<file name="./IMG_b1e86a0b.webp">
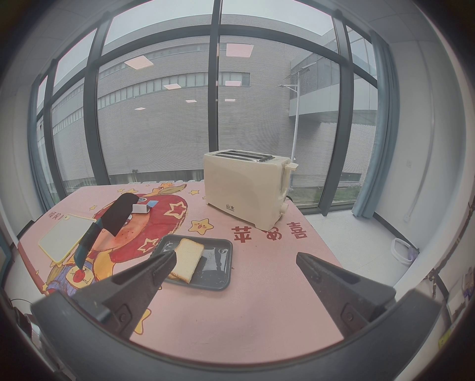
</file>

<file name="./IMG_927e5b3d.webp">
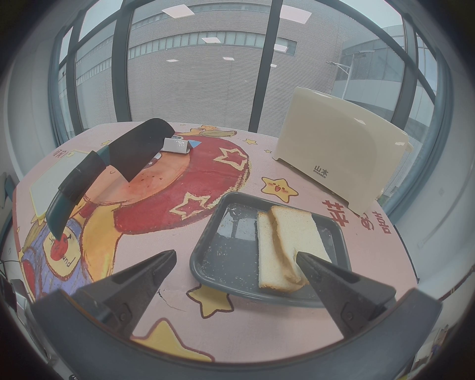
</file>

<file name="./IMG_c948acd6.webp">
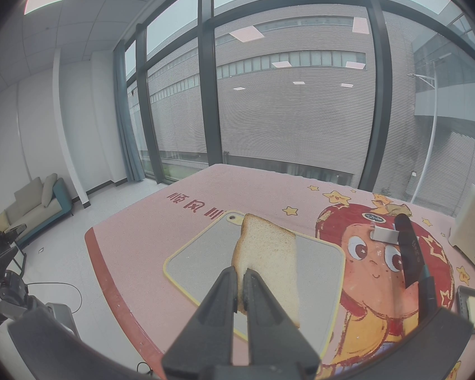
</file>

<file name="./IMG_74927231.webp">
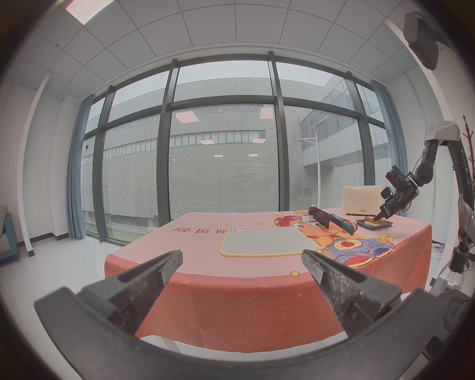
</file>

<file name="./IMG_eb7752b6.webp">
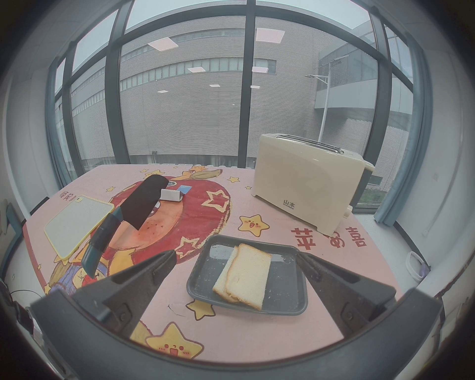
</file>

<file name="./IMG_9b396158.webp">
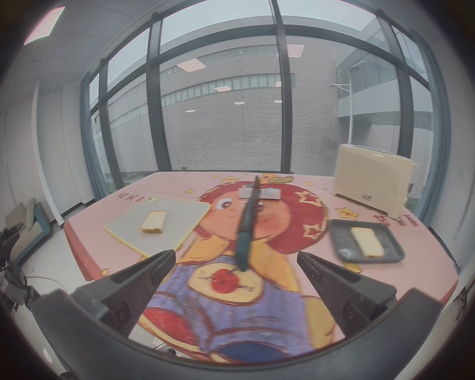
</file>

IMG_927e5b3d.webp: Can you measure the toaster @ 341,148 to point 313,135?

5.4 cm

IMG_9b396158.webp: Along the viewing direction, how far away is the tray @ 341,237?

Roughly 19.6 cm.

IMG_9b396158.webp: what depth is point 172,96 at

Approximately 121.4 cm.

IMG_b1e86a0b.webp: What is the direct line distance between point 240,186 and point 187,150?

The distance is about 112.8 cm.

